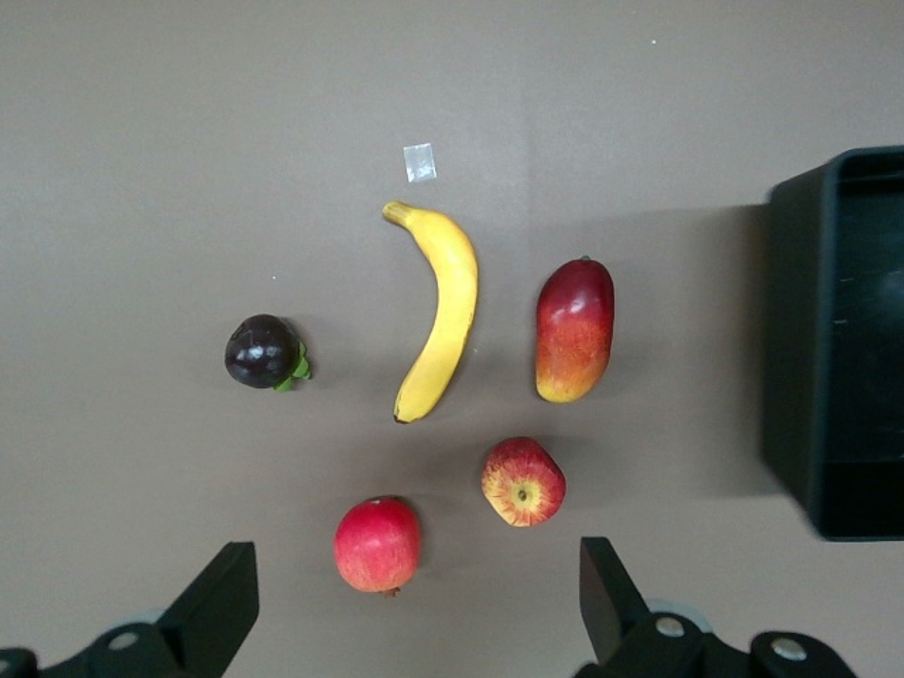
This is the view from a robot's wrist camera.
To make the red round fruit at (377, 536)'s bounding box enclose the apple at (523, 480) as well, do you extend it on the right or left side?
right

Holding the apple still, which way must the gripper be shifted, left or right as the camera sees it, to end up at the apple?
right

